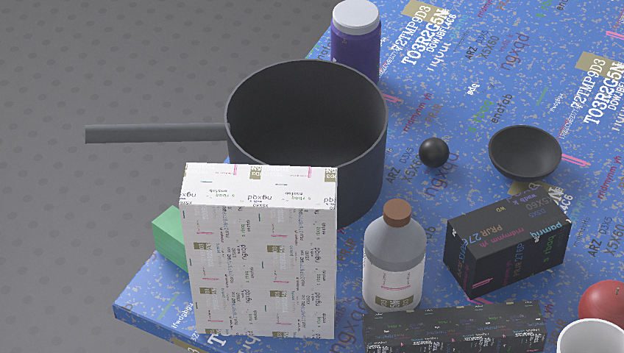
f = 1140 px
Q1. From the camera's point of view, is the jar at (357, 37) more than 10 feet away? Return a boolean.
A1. False

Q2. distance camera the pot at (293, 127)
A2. 5.0 feet.

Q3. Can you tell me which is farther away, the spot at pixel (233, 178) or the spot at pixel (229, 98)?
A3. The spot at pixel (229, 98).

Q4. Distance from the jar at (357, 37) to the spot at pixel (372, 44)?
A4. 0.1 feet.

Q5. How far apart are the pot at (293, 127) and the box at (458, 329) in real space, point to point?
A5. 1.3 feet.

